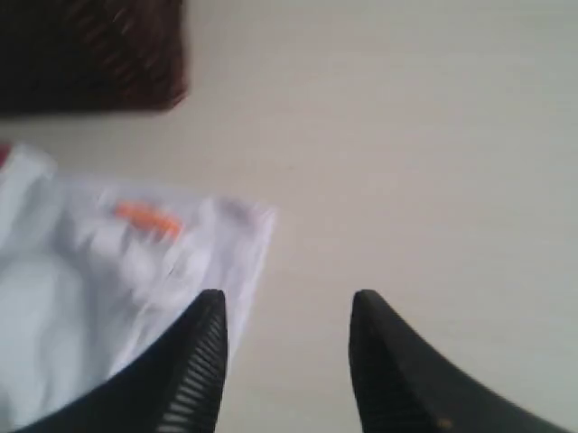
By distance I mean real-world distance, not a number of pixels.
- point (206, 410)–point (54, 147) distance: 40.8 centimeters.
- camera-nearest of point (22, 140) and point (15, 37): Point (15, 37).
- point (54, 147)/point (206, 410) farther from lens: Point (54, 147).
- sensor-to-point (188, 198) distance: 39.5 centimeters.
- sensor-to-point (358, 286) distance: 34.6 centimeters.
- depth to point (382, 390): 9.1 centimeters.
